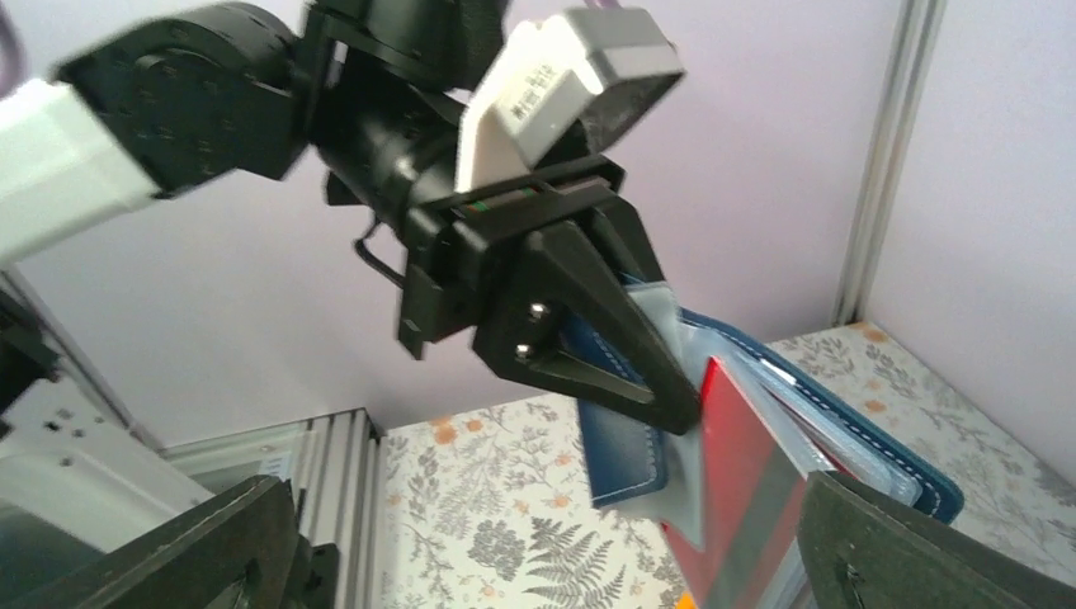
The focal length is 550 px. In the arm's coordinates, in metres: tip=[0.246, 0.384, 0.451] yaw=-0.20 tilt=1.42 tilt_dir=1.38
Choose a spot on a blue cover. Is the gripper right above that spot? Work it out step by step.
Blue cover: at (622, 440)
Spot straight below the gripper: below the image
Offset right in the image ≈ 0.019 m
Offset up in the image ≈ 0.078 m
Image right, in the arm's axes = (cos(yaw), sin(yaw)) = (cos(-0.20), sin(-0.20)) = (0.980, -0.199)
Image up, in the arm's axes = (-sin(yaw), cos(yaw)) = (0.199, 0.980)
Move = offset right · image right + offset up · image up = 0.019 · (0.980, -0.199) + 0.078 · (0.199, 0.980) = (0.034, 0.073) m
New position = tip + move = (0.246, 0.384) + (0.034, 0.073) = (0.280, 0.457) m
Length of the move = √(0.034² + 0.073²) = 0.081 m
Lined up (within 0.02 m)? 0.081 ≥ 0.02, so no
